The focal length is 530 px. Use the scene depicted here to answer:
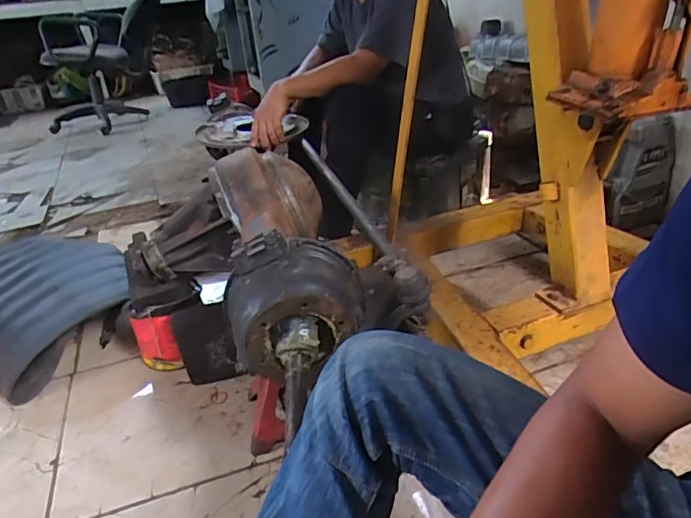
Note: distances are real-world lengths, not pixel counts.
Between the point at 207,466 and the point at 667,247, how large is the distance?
0.808 m

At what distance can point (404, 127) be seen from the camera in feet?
3.506

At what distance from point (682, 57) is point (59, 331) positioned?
1.219 metres

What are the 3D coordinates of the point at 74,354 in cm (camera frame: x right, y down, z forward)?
(-60.4, 21.3, 117.1)

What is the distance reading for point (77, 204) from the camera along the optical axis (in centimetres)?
199.6

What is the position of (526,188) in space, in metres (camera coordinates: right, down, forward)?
(0.640, -0.249, 1.853)

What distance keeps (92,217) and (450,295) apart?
1388mm

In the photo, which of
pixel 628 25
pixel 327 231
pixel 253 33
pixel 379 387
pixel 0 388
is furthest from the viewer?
pixel 253 33

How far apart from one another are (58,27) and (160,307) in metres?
2.024

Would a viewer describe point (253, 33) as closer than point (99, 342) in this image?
No

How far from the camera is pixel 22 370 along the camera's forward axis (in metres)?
1.105

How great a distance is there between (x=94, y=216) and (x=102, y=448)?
1.109 meters

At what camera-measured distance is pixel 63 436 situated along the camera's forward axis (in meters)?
0.974

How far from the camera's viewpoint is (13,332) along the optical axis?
44.53 inches

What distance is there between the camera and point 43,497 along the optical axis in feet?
2.815

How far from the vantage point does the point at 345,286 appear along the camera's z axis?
2.324 feet

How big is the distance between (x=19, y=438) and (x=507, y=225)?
3.776 ft

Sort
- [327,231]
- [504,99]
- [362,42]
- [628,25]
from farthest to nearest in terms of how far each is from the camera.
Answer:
[504,99] → [327,231] → [362,42] → [628,25]

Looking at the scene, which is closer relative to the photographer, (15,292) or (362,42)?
(15,292)

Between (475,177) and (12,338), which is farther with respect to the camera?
(475,177)

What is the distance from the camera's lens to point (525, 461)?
1.099 ft

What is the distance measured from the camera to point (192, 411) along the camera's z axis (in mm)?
1008

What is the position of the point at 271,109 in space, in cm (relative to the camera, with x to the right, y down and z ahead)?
(-17.3, -34.7, 122.0)
